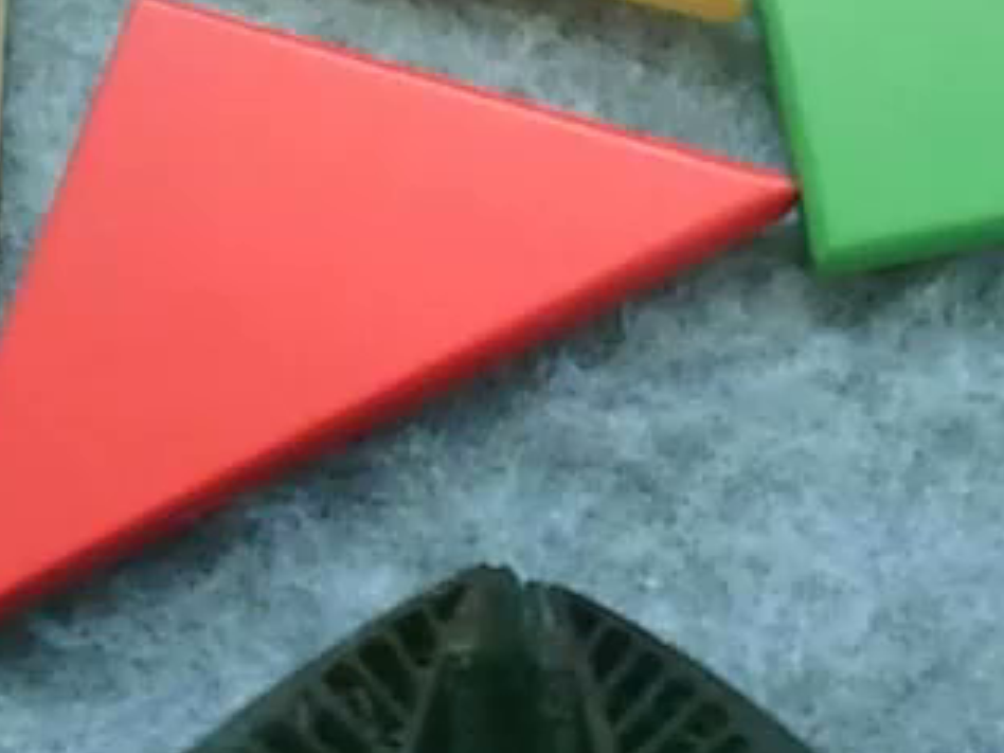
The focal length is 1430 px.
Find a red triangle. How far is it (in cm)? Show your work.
Position in the image: (297, 236)
Opposite edges: (131, 13), (348, 438)
Size in pixels = √((348 − 131)² + (438 − 13)²) = 477 px
Physical size ≈ 4.6 cm
Depth = focal length × physical size / size in pixels = 1430 × 4.6 / 477 = 13.8 cm
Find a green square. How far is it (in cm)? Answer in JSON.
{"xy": [973, 77], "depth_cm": 12.8}
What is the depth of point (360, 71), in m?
0.133
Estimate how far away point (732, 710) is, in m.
0.106
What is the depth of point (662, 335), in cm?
13.7
